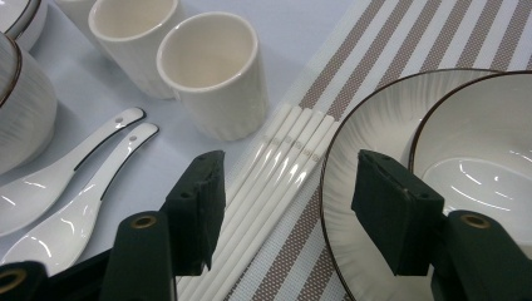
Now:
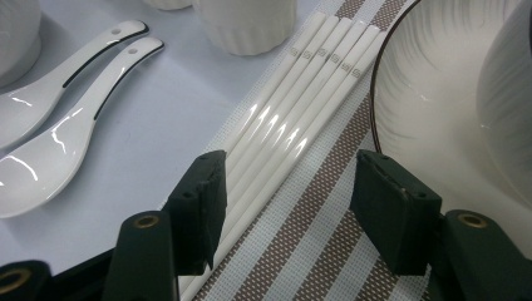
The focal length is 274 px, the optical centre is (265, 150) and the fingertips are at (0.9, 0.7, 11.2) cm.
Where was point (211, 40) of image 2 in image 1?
[197, 127]
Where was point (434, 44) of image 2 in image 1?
[375, 136]
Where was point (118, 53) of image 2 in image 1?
[122, 139]
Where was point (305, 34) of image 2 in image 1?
[275, 122]
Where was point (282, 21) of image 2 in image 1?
[254, 113]
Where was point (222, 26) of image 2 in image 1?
[204, 117]
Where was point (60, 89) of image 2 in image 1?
[71, 172]
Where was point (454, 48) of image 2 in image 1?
[392, 136]
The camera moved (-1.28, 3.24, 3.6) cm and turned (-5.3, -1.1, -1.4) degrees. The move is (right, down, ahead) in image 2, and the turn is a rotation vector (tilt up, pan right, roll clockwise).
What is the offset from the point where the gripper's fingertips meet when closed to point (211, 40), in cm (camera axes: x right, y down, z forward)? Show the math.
Same point in image 1: (197, 127)
Lens distortion: small
With the camera's turn undone = (197, 127) rotated by (5.3, 1.1, 1.4) degrees = (203, 100)
Disparity in y = 100 - 40 = 60 px
Pixels from centre = 100 - 150 = -50 px
Depth = (focal length × move down - pixels from centre × move ahead) / disparity = (274 × 3.24 - (-50) × 3.6) / 60 = (887.76 - (-180)) / 60 = 1067.76 / 60 = 17.8 cm
Right of the camera = (x - centre x) × depth / focal length = (211 - 265) × 17.8 / 274 = -3.5 cm
Down from the camera = (y - centre y) × depth / focal length = (40 - 150) × 17.8 / 274 = -7.1 cm
From the fingertips = (right, down, depth) - fingertips = (-3.5, -7.1, 17.8) - (0.9, 0.7, 11.2) = (-4.4, -7.8, 6.6) cm
Between the fingers? no
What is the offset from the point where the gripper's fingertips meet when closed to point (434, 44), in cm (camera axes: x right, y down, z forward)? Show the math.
Same point in image 1: (375, 136)
Lens distortion: small
With the camera's turn undone = (375, 136) rotated by (5.3, 1.1, 1.4) degrees = (383, 113)
Disparity in y = 113 - 44 = 69 px
Pixels from centre = 113 - 150 = -37 px
Depth = (focal length × move down - pixels from centre × move ahead) / disparity = (274 × 3.24 - (-37) × 3.6) / 69 = (887.76 - (-133.2)) / 69 = 1020.96 / 69 = 14.8 cm
Right of the camera = (x - centre x) × depth / focal length = (434 - 265) × 14.8 / 274 = 9.1 cm
Down from the camera = (y - centre y) × depth / focal length = (44 - 150) × 14.8 / 274 = -5.7 cm
From the fingertips = (right, down, depth) - fingertips = (9.1, -5.7, 14.8) - (0.9, 0.7, 11.2) = (8.2, -6.4, 3.6) cm
Between the fingers? no
